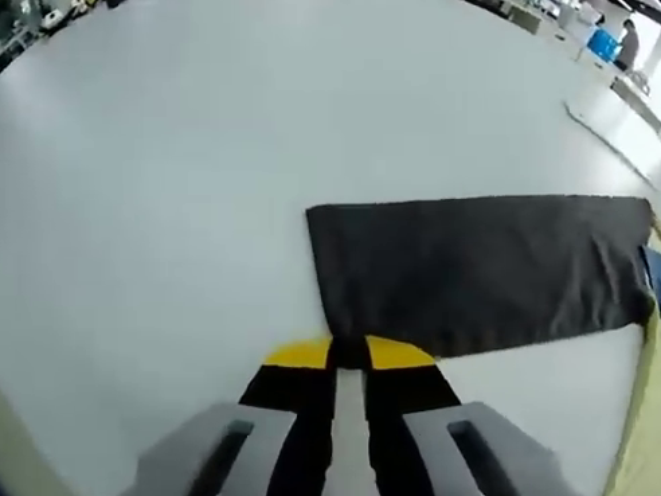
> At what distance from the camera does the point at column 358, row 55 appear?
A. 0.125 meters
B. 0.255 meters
B
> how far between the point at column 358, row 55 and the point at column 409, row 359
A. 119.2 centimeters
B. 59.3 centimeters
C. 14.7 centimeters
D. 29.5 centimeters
D
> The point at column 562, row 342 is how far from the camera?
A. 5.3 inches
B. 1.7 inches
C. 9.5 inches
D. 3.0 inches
A
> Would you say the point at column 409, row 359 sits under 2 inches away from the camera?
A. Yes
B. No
B
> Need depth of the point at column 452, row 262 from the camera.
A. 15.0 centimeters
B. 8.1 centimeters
A
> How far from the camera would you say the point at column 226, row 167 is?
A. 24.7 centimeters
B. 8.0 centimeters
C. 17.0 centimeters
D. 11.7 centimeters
C
